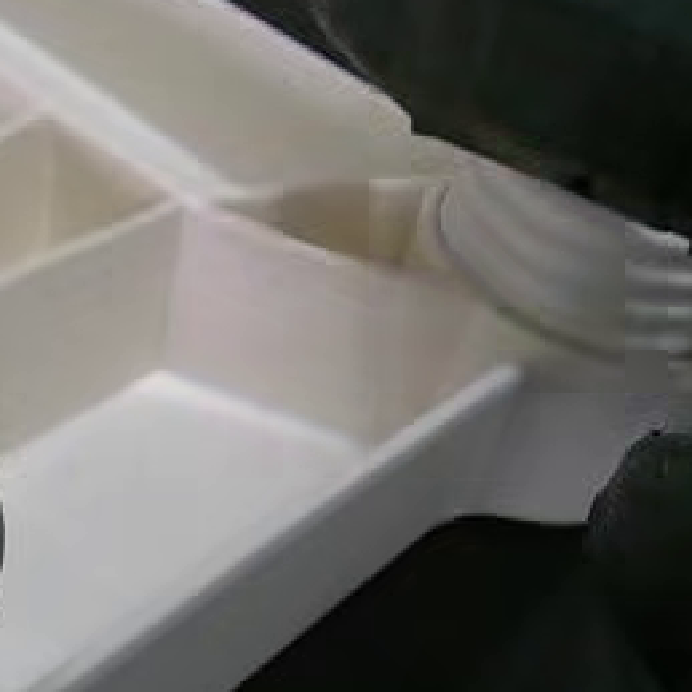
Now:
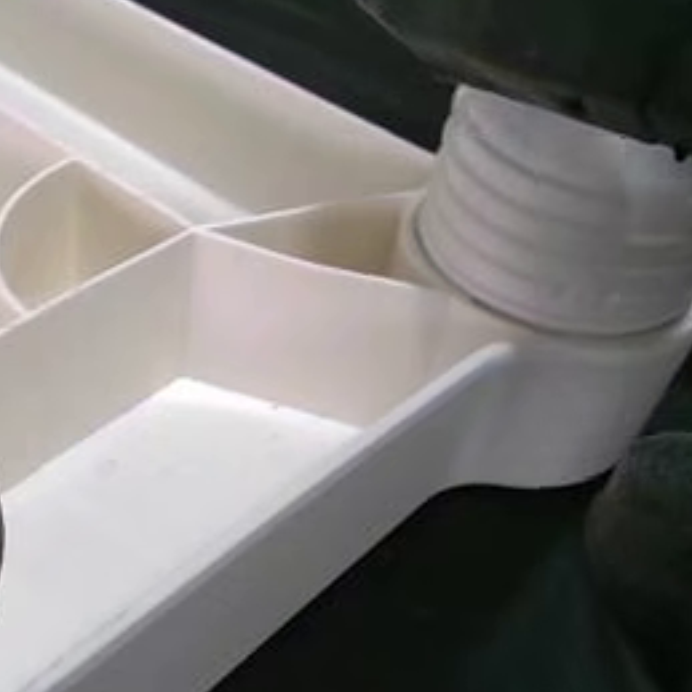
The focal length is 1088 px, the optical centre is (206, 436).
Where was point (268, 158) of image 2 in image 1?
[269, 132]
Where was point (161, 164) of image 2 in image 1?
[151, 131]
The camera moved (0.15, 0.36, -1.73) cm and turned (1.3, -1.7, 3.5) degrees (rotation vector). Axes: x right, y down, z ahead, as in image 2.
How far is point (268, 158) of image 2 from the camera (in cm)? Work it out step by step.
Match in image 1: (269, 132)
Lens distortion: small
With the camera's turn undone = (269, 132) rotated by (-1.3, 1.7, -3.5) degrees = (283, 154)
Disparity in x = 283 - 268 = 15 px
Pixels from centre = 283 - 206 = 77 px
Depth = (focal length * move right - pixels from centre * move ahead) / disparity = (1088 * 0.15 - 77 * (-1.73)) / 15 = (163.2 - (-133.21)) / 15 = 296.41 / 15 = 19.8 cm
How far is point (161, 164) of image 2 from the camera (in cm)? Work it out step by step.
Match in image 1: (151, 131)
Lens distortion: small
With the camera's turn undone = (151, 131) rotated by (-1.3, 1.7, -3.5) degrees = (166, 161)
Disparity in x = 166 - 161 = 5 px, too small to triangulate
Depth ≈ 22.0 cm
